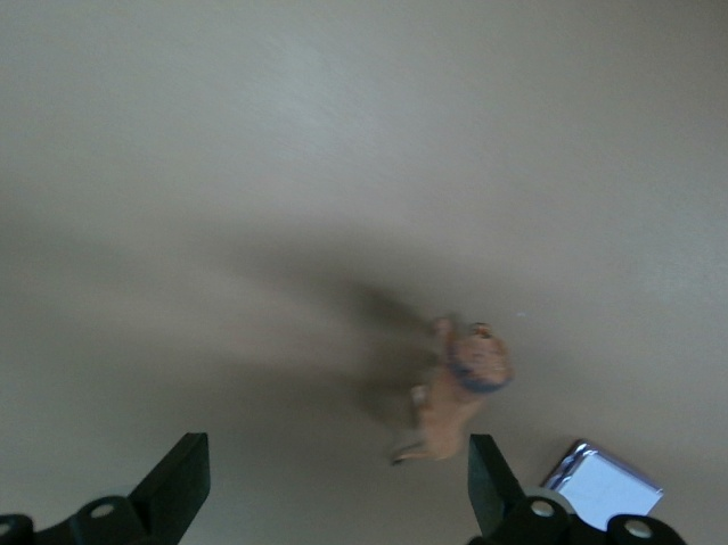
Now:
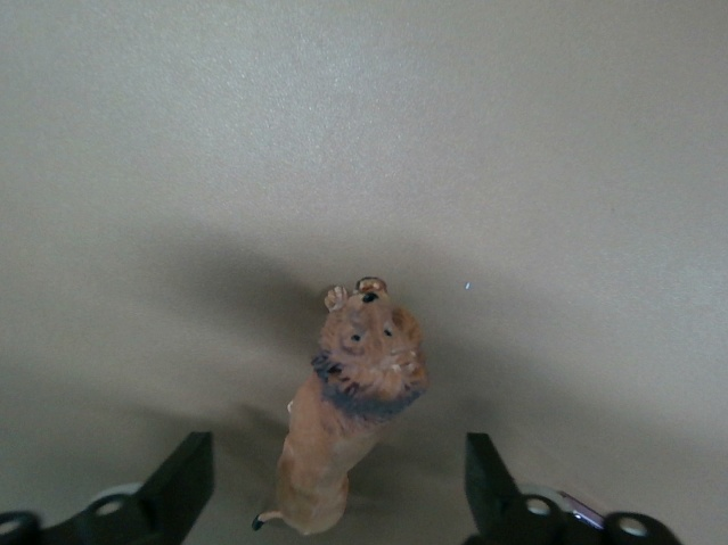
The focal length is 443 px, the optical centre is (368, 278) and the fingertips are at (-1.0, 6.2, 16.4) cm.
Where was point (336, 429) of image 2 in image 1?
[464, 400]
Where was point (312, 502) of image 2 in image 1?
[446, 440]
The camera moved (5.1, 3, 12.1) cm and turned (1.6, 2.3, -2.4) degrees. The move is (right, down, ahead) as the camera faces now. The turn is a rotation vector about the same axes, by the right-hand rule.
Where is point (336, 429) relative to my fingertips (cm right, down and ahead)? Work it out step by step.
Match in image 1: (464, 400)
Lens distortion: small
Corrected for the turn = (464, 400) rotated by (-1.6, -2.3, 2.4) degrees = (441, 416)
Parallax in x = 441 − 336 = 105 px
Pixels from centre = 441 − 368 = 73 px
Depth = (focal length × move right − pixels from centre × move ahead) / parallax = (443 × 5.1 − 73 × 12.1) / 105 = (2259.3 − 883.3) / 105 = 1376 / 105 = 13.1 cm
Right of the camera = (x − centre x) × depth / focal length = (336 − 368) × 13.1 / 443 = -0.9 cm
Down from the camera = (y − centre y) × depth / focal length = (429 − 278) × 13.1 / 443 = 4.5 cm
Offset = (right, down, depth) − fingertips = (-0.9, 4.5, 13.1) − (-1.0, 6.2, 16.4) = (0.1, -1.7, -3.3) cm
Between the fingers? no
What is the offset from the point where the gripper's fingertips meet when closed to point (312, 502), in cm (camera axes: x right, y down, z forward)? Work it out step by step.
Match in image 1: (446, 440)
Lens distortion: small
Corrected for the turn = (446, 440) rotated by (-1.6, -2.3, 2.4) degrees = (421, 456)
Parallax in x = 421 − 312 = 109 px
Pixels from centre = 421 − 368 = 53 px
Depth = (focal length × move right − pixels from centre × move ahead) / parallax = (443 × 5.1 − 53 × 12.1) / 109 = (2259.3 − 641.3) / 109 = 1618 / 109 = 14.8 cm
Right of the camera = (x − centre x) × depth / focal length = (312 − 368) × 14.8 / 443 = -1.9 cm
Down from the camera = (y − centre y) × depth / focal length = (502 − 278) × 14.8 / 443 = 7.5 cm
Offset = (right, down, depth) − fingertips = (-1.9, 7.5, 14.8) − (-1.0, 6.2, 16.4) = (-0.9, 1.3, -1.6) cm
Between the fingers? maybe
